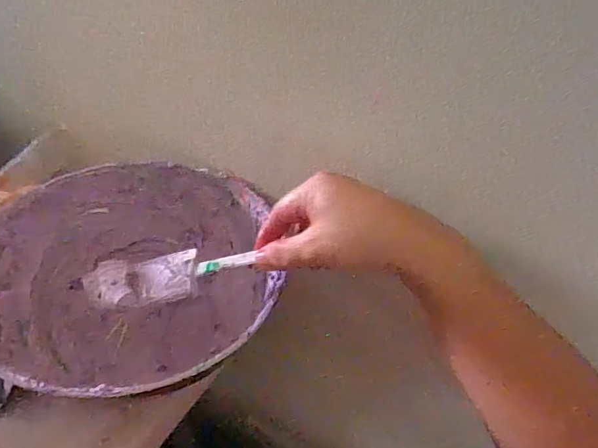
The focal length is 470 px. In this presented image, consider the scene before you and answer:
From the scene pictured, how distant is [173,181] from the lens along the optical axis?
0.466 meters

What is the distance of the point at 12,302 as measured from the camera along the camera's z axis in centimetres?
37.7

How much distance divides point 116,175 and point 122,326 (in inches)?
5.71

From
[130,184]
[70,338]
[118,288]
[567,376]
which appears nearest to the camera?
[567,376]

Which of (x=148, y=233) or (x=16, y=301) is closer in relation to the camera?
(x=16, y=301)

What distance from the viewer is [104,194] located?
1.488 ft

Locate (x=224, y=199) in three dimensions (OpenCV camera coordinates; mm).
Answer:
(-73, -24, 456)

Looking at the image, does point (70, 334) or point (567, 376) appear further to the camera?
point (70, 334)

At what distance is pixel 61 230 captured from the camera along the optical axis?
0.433 m

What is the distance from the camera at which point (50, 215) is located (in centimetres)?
42.6

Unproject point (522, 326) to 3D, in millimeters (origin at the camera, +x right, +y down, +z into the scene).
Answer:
(156, 72, 334)

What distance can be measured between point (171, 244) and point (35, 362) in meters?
0.165

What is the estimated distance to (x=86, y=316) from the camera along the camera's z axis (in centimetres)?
41.8

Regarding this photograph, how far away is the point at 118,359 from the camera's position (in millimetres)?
390

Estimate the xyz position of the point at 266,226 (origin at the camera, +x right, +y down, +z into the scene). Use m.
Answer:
(-0.024, 0.002, 0.350)

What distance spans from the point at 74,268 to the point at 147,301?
5.08 inches

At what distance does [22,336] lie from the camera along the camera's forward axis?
36.5cm

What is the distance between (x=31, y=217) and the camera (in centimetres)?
41.2

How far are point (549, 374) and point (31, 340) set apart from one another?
0.385m

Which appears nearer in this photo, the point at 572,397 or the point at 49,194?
the point at 572,397

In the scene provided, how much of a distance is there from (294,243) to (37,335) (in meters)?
0.233

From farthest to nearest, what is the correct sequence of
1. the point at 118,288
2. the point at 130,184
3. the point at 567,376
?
the point at 130,184, the point at 118,288, the point at 567,376
